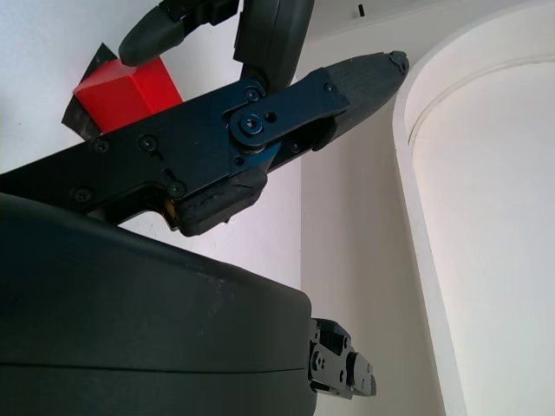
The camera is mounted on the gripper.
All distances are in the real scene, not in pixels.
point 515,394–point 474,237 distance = 24.4 cm.
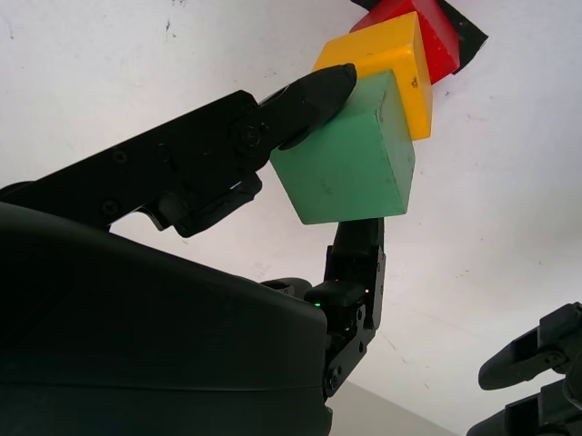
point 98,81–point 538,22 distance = 34.6 cm.
